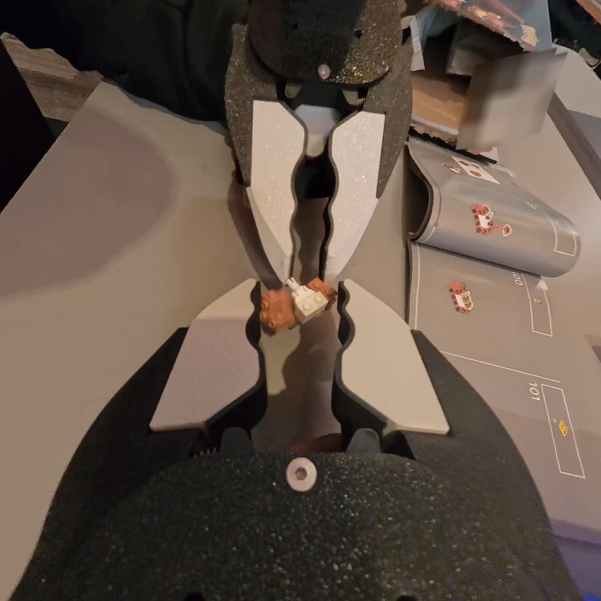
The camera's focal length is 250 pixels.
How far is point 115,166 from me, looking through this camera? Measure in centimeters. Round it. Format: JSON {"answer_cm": 20}
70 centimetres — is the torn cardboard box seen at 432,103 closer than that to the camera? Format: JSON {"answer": true}
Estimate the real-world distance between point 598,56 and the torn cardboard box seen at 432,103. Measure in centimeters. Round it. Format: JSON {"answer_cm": 227}
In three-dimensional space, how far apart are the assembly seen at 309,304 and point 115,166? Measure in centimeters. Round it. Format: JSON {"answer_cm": 20}
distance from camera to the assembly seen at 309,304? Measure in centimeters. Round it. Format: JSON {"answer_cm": 13}
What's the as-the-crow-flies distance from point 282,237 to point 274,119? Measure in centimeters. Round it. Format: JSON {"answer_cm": 6}
